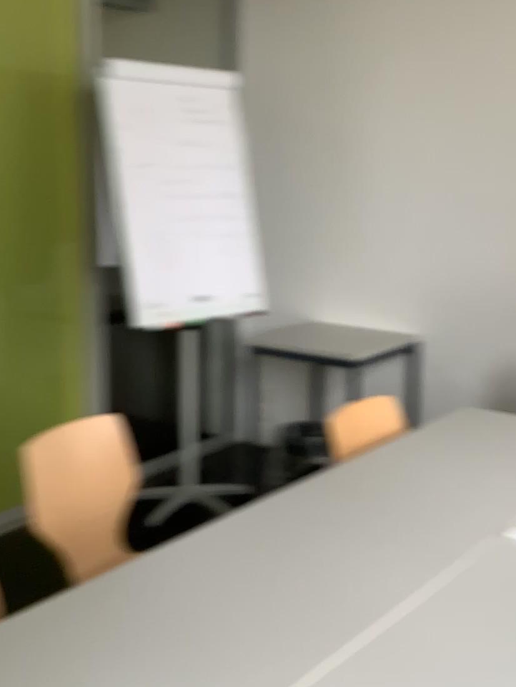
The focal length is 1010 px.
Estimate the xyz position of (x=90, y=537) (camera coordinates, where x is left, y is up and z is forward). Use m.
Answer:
(0.46, -0.54, 2.87)

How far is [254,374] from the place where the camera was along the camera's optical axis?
460cm

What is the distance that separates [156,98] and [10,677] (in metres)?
2.77

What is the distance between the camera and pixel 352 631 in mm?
1895

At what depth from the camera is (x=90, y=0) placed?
4.36 meters

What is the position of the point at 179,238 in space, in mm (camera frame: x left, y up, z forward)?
(318, 428, 4107)

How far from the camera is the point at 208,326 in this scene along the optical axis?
168 inches

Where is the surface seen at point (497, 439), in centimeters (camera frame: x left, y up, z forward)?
(-76, -30, 317)

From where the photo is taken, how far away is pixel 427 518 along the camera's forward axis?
2.45 m

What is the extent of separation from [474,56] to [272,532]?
9.57 ft

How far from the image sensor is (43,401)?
4432mm

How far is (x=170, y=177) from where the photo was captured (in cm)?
408

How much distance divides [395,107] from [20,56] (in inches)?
69.4

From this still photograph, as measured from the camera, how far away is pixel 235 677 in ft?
5.68

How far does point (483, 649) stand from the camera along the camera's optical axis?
183cm

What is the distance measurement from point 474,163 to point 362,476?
229 centimetres
